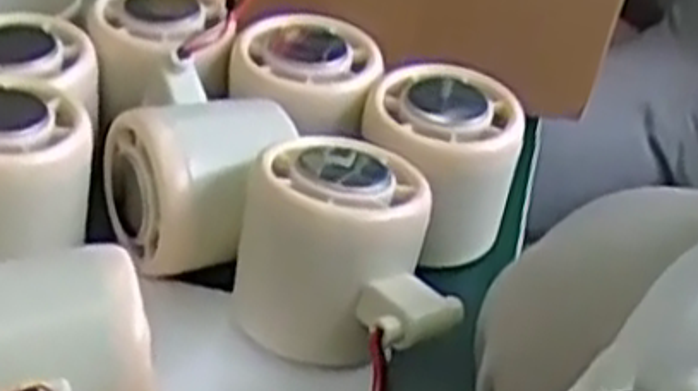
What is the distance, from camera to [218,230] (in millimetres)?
380

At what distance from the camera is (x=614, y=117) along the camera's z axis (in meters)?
0.927

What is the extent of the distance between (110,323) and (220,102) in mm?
128

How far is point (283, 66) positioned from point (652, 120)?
56.6cm

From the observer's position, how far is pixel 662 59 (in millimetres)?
959

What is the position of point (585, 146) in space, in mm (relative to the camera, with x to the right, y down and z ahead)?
(175, -36, 880)

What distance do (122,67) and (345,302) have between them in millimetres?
135

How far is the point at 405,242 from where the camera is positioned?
35.3 centimetres

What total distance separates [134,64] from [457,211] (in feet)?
0.417

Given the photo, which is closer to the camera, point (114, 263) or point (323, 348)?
point (114, 263)

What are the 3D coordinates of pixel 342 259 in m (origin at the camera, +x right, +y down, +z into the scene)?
(-0.002, 0.019, 0.348)

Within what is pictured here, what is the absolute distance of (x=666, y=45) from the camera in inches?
38.20

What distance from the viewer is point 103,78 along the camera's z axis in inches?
16.95

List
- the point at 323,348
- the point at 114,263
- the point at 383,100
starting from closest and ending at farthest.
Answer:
the point at 114,263 < the point at 323,348 < the point at 383,100

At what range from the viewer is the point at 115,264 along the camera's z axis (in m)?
0.314

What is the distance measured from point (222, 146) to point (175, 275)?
0.047 metres

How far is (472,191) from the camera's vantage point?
0.410m

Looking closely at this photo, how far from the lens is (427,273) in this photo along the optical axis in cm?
42.8

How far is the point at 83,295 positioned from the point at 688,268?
0.148m

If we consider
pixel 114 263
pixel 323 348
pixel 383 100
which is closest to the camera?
pixel 114 263

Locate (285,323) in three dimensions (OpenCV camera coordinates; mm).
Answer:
(-19, 39, 356)
